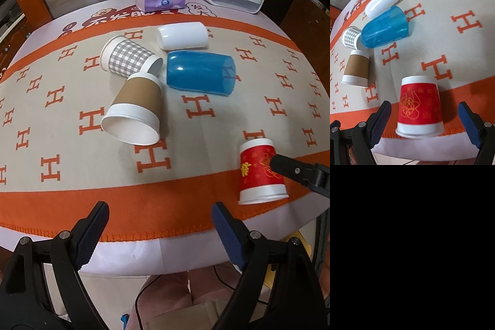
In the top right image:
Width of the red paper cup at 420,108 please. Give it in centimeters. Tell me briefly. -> The breadth of the red paper cup at 420,108 is about 5.5 centimeters.
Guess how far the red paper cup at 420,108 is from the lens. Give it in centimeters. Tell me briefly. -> The depth of the red paper cup at 420,108 is 11.9 centimeters.
